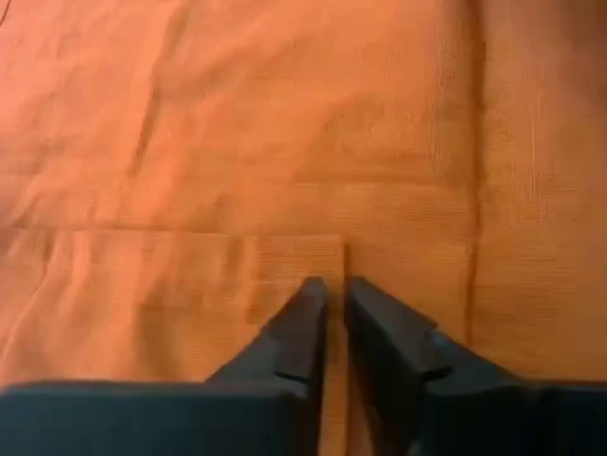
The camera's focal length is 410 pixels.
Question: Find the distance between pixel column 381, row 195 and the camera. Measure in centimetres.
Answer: 10.9 cm

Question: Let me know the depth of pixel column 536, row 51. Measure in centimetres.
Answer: 10.7 cm

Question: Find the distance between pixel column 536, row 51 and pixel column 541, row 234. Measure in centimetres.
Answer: 4.9 cm

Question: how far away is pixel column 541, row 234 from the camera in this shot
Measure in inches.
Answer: 3.7 in

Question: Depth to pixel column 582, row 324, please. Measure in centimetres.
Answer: 8.8 cm

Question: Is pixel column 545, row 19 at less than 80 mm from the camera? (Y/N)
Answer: N

